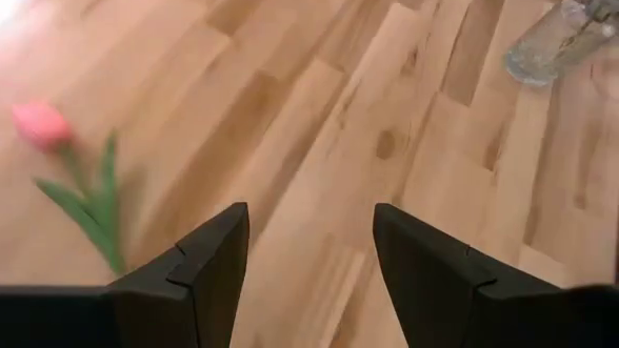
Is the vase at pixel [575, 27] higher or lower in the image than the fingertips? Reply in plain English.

The vase at pixel [575, 27] is higher in the image.

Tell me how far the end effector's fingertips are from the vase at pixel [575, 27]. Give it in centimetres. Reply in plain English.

The gap from the gripper tips to the vase at pixel [575, 27] is around 40.2 cm.

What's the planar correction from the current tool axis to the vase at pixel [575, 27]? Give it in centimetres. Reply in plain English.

The sideways and vertical offset from the gripper's axis to the vase at pixel [575, 27] is 28.6 cm to the right and 6.6 cm up.

